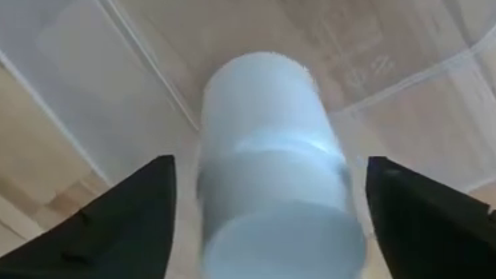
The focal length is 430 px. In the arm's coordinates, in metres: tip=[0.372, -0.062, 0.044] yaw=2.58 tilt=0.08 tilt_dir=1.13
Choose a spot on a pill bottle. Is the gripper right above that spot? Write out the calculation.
Pill bottle: at (278, 184)
Going straight down, the gripper lands at: (279, 169)
Offset right in the image ≈ -0.002 m
Offset up in the image ≈ 0.009 m, after correcting for the viewing angle (in raw pixels, the point is below the landing spot)
Image right, in the arm's axes = (cos(yaw), sin(yaw)) = (cos(2.58), sin(2.58)) = (-0.846, 0.533)
Image up, in the arm's axes = (-sin(yaw), cos(yaw)) = (-0.533, -0.846)
Move = offset right · image right + offset up · image up = -0.002 · (-0.846, 0.533) + 0.009 · (-0.533, -0.846) = (-0.003, -0.009) m
Goal = tip + move = (0.372, -0.062) + (-0.003, -0.009) = (0.369, -0.071) m
Length of the move = √((-0.003)² + (-0.009)²) = 0.009 m
Lined up (within 0.02 m)? 0.009 < 0.02, so yes
